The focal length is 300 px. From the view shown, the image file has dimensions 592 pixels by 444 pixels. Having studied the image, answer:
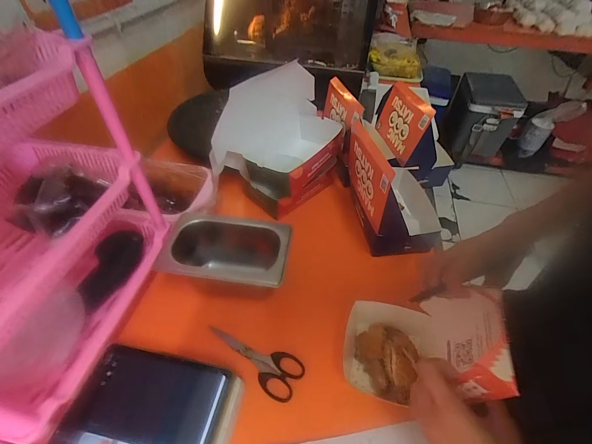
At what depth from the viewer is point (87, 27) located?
645 millimetres

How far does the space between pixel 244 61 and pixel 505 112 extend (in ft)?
5.845

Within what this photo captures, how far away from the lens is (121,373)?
1.157ft

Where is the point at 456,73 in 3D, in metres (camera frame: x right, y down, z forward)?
(1.125, -1.039, 2.073)

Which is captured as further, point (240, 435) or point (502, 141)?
point (502, 141)

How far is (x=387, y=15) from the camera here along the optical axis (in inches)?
68.76

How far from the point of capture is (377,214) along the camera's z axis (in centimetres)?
47.2

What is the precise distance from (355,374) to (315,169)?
352 mm

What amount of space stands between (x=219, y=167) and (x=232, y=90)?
137 mm

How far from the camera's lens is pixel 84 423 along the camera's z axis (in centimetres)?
32.1

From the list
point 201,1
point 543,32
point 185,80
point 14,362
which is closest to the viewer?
point 14,362

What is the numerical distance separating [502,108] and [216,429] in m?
2.258

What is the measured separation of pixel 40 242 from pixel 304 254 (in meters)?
0.392

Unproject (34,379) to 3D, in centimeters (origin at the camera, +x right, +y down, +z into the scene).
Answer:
(-31.9, 19.2, 36.1)

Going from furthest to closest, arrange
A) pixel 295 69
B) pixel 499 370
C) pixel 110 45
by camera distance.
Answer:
pixel 110 45 → pixel 295 69 → pixel 499 370

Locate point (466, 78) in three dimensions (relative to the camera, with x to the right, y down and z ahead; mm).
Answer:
(1193, -1004, 2078)

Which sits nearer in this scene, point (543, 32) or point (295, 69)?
point (295, 69)

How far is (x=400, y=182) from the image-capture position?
636mm

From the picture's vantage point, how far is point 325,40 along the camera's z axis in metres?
1.010

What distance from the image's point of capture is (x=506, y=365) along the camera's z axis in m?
0.257

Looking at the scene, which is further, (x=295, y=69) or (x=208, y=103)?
(x=208, y=103)

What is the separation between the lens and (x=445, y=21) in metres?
1.821

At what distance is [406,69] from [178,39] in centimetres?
81.4
